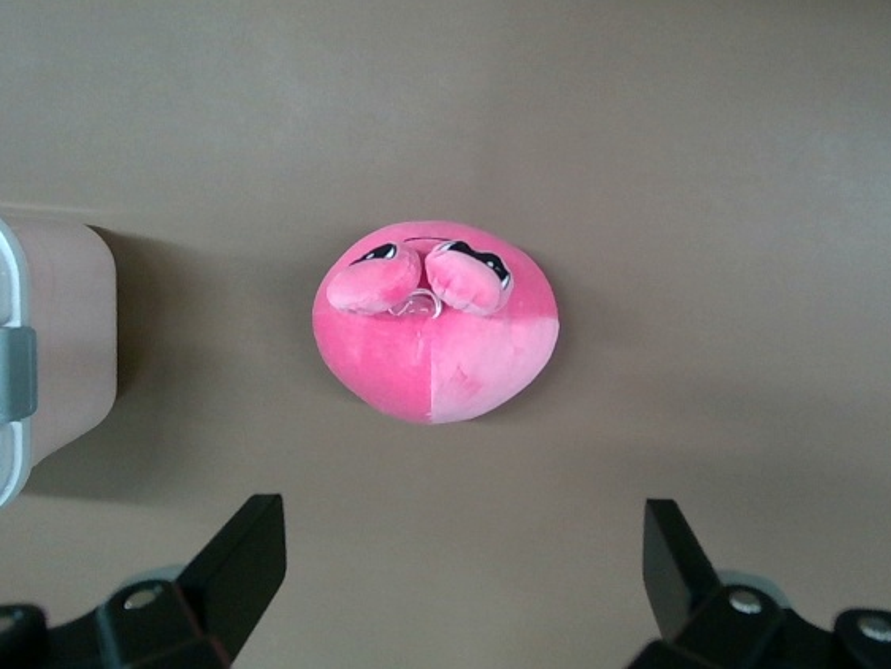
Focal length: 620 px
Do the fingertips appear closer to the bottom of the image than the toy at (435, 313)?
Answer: yes
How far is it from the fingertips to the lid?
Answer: 40.6cm
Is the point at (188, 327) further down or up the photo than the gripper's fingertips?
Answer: up
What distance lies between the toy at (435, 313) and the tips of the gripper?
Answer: 25.5cm
